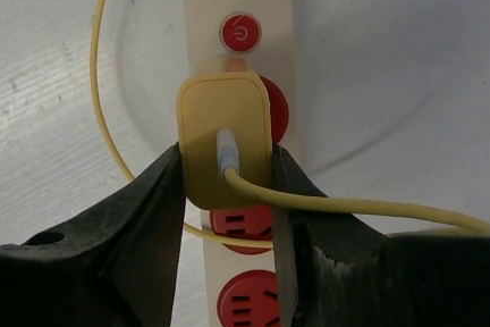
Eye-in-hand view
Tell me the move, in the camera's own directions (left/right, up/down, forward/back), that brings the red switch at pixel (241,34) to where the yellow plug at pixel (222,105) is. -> left: 0.005 meters / down: 0.029 meters / back: 0.054 meters
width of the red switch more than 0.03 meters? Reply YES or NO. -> NO
